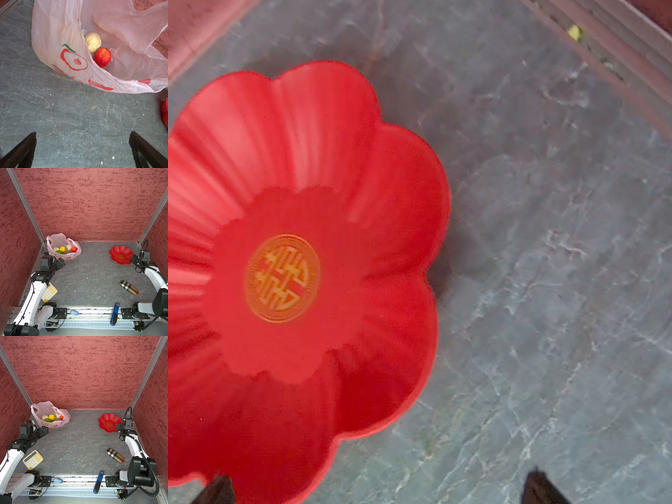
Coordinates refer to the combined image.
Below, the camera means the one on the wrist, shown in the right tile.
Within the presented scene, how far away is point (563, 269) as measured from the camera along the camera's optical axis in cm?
24.0

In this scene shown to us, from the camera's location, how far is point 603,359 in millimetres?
224

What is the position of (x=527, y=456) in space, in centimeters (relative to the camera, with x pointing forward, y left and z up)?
(21.9, -5.5, -10.2)

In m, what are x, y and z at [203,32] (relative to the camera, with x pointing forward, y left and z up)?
(0.368, 0.205, 0.193)

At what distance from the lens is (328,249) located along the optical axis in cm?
27.7

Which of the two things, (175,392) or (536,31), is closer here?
(175,392)

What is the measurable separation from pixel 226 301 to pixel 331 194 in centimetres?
10.8

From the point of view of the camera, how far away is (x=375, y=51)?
310 millimetres

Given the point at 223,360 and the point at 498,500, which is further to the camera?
the point at 223,360

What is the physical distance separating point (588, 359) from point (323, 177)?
0.655 ft

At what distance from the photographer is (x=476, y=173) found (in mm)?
267

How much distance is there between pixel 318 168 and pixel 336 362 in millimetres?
128

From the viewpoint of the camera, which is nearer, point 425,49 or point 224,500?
point 224,500

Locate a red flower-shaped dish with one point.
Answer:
(277,282)

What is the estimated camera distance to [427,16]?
30.7cm

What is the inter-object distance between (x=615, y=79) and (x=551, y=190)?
7.3 cm

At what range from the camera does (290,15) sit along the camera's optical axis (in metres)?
0.341

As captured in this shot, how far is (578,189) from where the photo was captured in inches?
9.83
